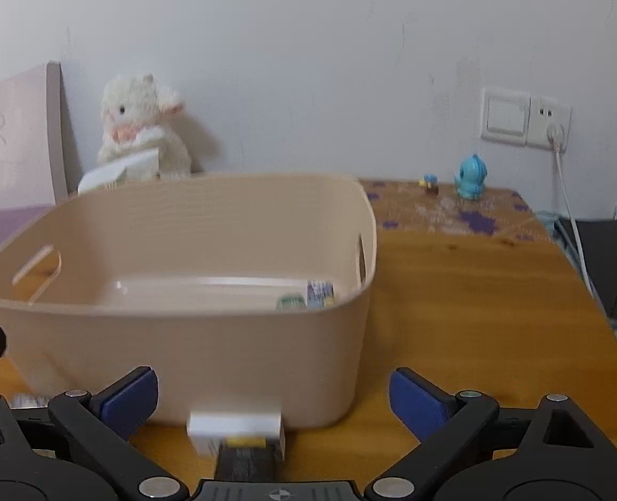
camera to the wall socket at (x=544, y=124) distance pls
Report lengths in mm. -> 579
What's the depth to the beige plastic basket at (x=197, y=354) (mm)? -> 199
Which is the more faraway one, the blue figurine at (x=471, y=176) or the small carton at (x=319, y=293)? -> blue figurine
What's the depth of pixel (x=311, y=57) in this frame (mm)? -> 594
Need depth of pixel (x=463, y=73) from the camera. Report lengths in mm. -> 572
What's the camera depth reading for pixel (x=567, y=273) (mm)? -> 414
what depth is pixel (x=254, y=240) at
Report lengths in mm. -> 386
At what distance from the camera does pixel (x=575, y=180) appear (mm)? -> 618
